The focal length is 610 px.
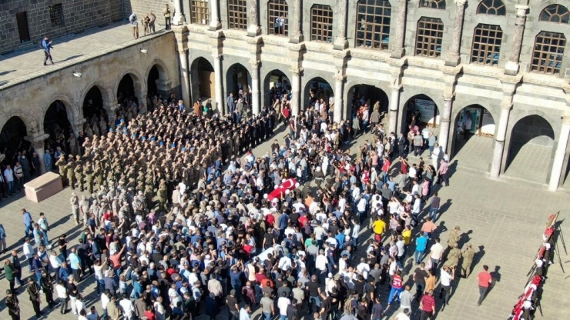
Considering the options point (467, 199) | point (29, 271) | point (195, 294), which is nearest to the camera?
point (195, 294)

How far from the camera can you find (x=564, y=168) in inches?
1188

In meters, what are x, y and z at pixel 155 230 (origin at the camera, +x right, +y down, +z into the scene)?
(-4.89, 2.65, 23.14)

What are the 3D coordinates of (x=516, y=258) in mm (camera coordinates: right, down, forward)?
(9563, 4057, 25391)

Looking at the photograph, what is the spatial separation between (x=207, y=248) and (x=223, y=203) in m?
3.94

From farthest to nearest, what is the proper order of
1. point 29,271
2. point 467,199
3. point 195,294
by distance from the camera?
point 467,199, point 29,271, point 195,294

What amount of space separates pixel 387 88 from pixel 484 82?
5.28 meters

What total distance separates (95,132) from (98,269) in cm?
1464

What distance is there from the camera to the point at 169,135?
107 feet

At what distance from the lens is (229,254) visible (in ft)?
71.2

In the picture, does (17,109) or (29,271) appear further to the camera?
(17,109)

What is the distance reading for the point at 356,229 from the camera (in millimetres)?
24266

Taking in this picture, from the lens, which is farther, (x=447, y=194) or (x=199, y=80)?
(x=199, y=80)

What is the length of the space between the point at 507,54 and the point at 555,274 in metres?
11.2

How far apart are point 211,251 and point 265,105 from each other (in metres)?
18.2

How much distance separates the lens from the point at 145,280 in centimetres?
2042

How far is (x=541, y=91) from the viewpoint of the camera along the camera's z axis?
29594 millimetres

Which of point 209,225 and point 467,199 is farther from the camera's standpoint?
point 467,199

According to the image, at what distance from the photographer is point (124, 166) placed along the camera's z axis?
29891 mm

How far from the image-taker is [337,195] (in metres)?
26.8

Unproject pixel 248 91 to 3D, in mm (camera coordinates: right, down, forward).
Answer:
(-2446, -4610, 41094)

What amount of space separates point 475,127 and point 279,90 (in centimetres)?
1283

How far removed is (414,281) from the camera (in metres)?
22.4
